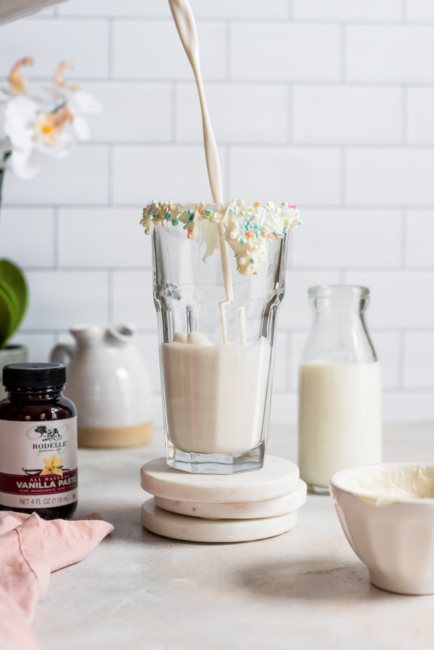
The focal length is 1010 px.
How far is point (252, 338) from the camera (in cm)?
62.6
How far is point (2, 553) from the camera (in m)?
0.55
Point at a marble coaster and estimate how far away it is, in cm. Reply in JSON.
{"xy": [220, 484], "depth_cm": 59.9}
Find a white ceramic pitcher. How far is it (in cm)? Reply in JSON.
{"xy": [106, 386], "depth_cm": 86.0}
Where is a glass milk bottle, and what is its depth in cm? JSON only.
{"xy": [337, 388], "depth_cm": 70.6}
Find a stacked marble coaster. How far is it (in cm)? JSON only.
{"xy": [222, 502], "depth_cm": 60.1}
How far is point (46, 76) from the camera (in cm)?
93.8
